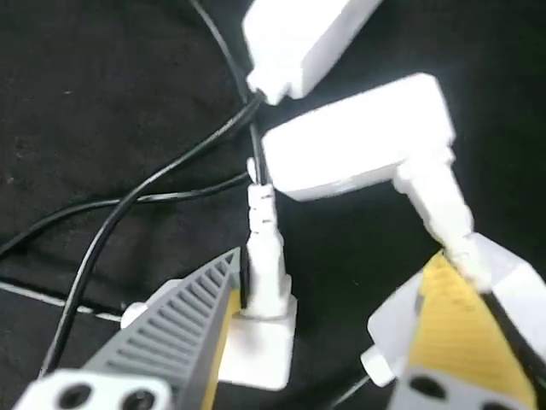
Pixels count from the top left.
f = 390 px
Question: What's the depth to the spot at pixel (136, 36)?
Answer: 5.1 inches.

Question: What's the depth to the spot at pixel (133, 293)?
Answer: 5.6 inches.

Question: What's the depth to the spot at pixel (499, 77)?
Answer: 5.0 inches.

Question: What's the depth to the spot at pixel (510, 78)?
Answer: 4.9 inches.

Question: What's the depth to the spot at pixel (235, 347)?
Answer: 4.5 inches.

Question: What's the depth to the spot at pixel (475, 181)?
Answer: 5.1 inches.

